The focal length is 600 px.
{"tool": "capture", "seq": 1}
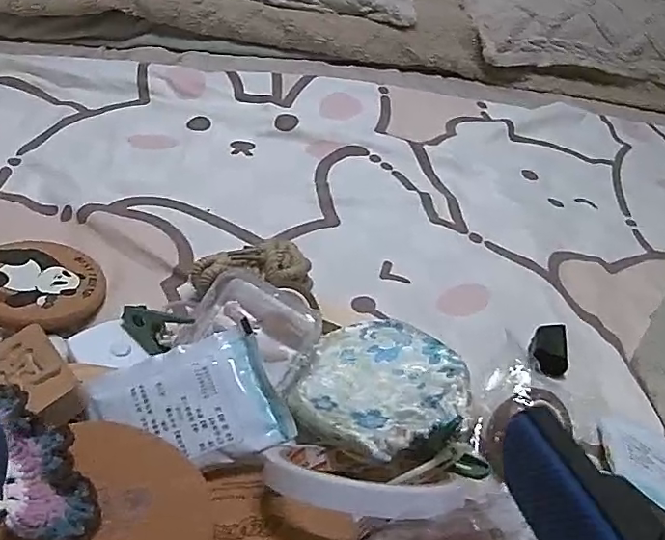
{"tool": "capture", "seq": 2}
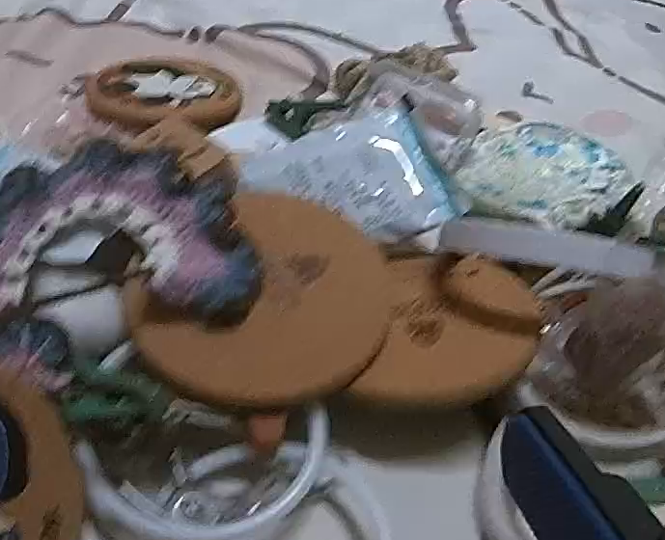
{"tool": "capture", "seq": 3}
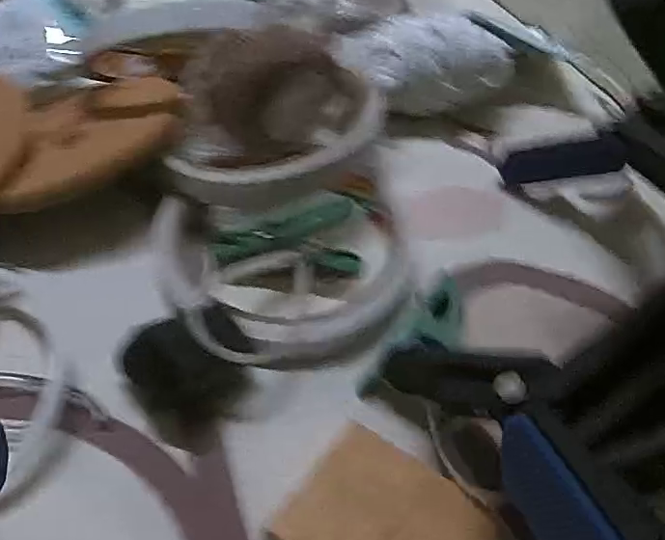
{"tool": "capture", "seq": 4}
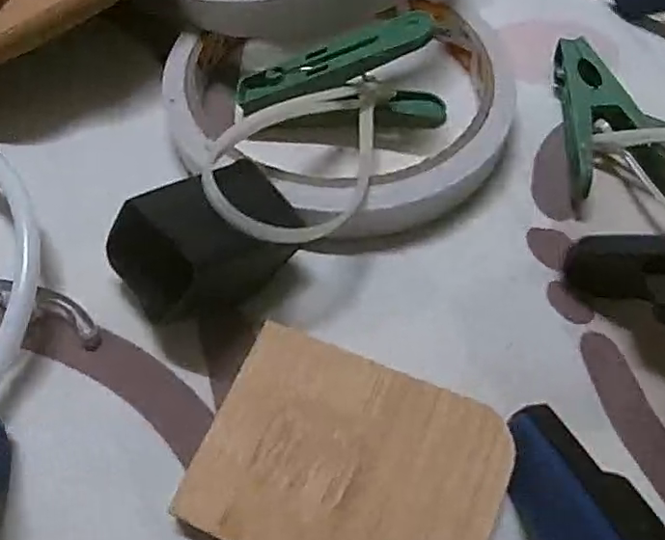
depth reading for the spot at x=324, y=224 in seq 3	19 cm
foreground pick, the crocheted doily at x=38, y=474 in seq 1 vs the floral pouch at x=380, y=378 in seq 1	the crocheted doily
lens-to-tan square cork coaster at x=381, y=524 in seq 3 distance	15 cm
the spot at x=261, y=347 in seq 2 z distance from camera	19 cm
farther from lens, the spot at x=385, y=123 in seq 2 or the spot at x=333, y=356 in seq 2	the spot at x=385, y=123 in seq 2
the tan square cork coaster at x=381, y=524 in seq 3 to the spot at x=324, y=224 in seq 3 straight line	9 cm
